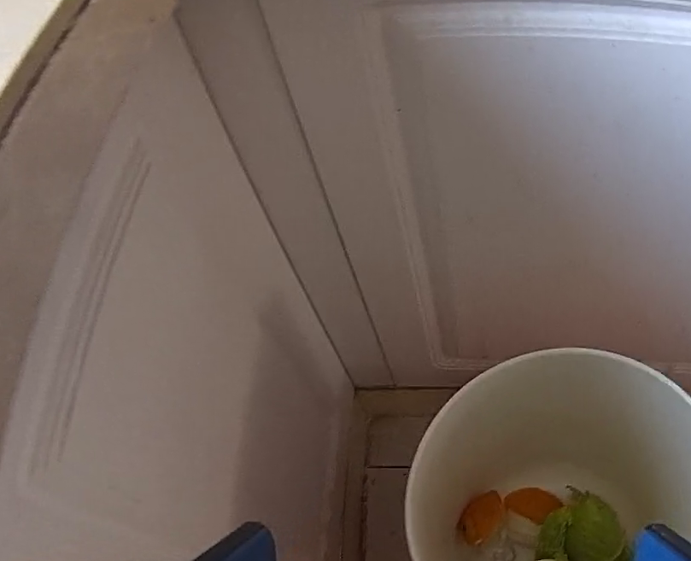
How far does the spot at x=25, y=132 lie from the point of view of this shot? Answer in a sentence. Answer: I'd say 7.4 inches.
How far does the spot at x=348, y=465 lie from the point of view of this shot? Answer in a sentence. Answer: I'd say 33.0 inches.
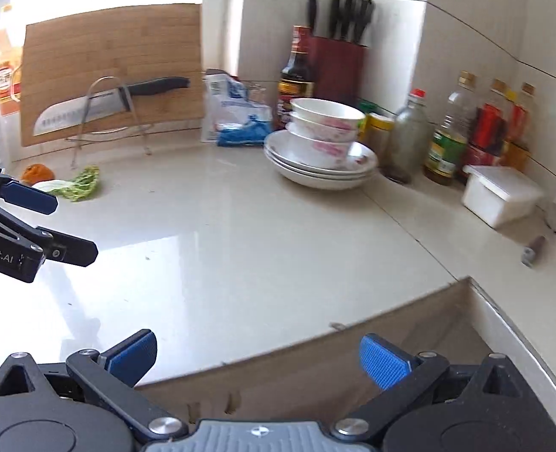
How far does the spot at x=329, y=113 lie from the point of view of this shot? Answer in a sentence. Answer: I'd say 19.5 inches.
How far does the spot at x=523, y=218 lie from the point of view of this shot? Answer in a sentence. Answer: I'd say 21.5 inches.
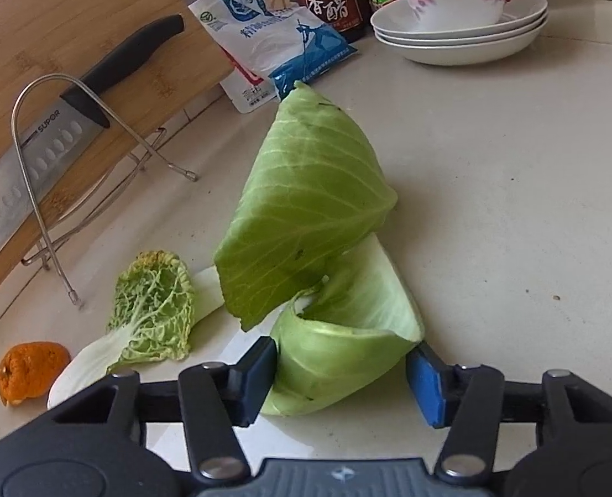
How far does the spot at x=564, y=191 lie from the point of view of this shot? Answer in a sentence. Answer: I'd say 7.7 inches.
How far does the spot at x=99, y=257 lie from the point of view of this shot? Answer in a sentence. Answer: I'd say 12.6 inches.
